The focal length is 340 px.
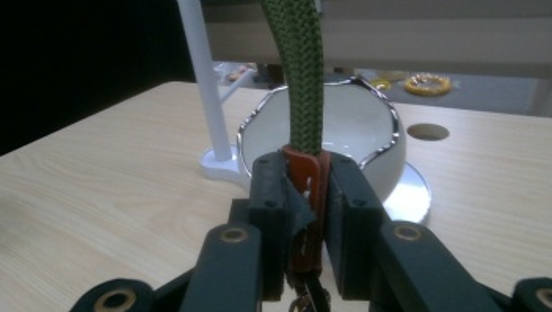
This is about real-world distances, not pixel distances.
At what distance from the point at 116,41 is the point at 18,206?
39.75 inches

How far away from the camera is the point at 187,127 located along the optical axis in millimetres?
516

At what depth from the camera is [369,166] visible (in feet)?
0.74

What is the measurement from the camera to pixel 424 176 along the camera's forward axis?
0.35 meters

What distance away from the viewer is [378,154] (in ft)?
0.75

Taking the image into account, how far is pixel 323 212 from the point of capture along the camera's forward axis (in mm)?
93

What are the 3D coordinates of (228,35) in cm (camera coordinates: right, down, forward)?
(-26.7, -67.4, 190.1)

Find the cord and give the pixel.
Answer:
[300, 65]

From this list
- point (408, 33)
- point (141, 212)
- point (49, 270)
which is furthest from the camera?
point (408, 33)

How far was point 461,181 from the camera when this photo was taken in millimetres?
339

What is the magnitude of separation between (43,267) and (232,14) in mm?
1746

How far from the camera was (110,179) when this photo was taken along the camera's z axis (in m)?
0.41

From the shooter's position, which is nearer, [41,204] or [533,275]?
[533,275]

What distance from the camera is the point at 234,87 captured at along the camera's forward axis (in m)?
0.36

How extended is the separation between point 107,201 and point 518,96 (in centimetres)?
229.9

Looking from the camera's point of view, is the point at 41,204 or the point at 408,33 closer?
the point at 41,204

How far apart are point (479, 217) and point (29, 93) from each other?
1134 mm

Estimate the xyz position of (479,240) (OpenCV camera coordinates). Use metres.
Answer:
(0.162, 0.068, 0.272)
